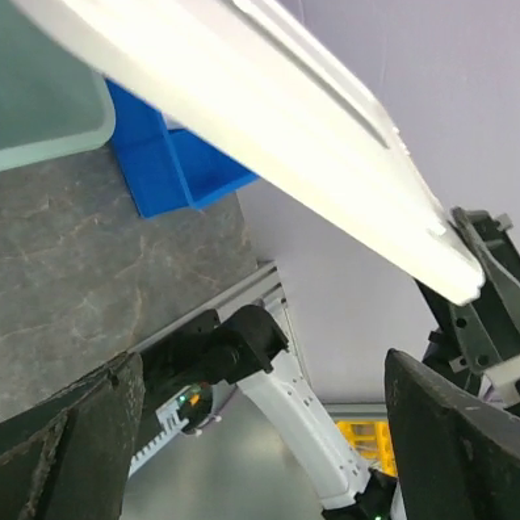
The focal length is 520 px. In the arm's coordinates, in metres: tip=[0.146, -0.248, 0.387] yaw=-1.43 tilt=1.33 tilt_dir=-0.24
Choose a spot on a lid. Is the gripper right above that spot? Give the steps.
Lid: at (213, 54)
Spot straight below the gripper: left of the picture
Error right in the picture ≈ -0.015 m (measured parallel to the ground, though from here the point appears right of the landing spot)
Error up in the picture ≈ 0.101 m
Picture right, in the arm's axes = (cos(yaw), sin(yaw)) = (cos(-1.43), sin(-1.43)) = (0.140, -0.990)
Picture up, in the arm's axes = (-sin(yaw), cos(yaw)) = (0.990, 0.140)
Move = error right × picture right + error up × picture up = -0.015 × (0.140, -0.990) + 0.101 × (0.990, 0.140) = (0.098, 0.029) m
Target = tip + move = (0.146, -0.248) + (0.098, 0.029) = (0.244, -0.219) m
Distance to move = √(0.098² + 0.029²) = 0.102 m
Lined up (within 0.02 m)? 0.102 ≥ 0.02, so no
